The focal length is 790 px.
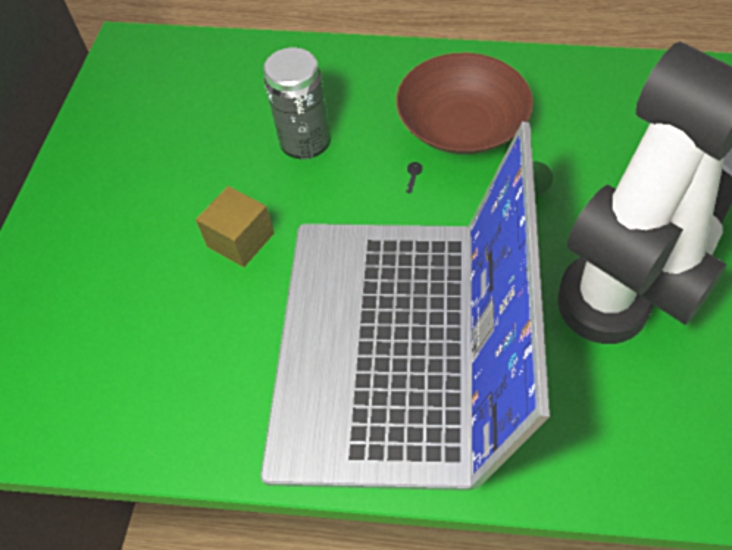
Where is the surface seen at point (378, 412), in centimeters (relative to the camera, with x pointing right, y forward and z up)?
(1.3, 82.5, -14.0)

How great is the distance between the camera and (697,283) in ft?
2.55

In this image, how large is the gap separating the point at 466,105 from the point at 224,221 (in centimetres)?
37.1

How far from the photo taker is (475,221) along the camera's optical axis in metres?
0.91

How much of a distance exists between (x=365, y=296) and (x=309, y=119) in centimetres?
23.4

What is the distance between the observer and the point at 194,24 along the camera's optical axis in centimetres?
241.1

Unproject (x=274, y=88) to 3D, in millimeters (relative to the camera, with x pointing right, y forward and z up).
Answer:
(-109, 932, 220)

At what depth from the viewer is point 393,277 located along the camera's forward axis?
90.9 centimetres

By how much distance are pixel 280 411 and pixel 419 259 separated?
0.23 m

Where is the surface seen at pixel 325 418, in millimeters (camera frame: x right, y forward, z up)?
(-40, 827, -145)

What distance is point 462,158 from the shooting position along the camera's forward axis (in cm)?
101.3

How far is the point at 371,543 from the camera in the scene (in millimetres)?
1564

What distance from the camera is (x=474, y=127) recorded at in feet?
3.39

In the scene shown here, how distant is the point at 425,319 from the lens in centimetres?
87.7

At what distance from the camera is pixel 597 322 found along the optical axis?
0.83m
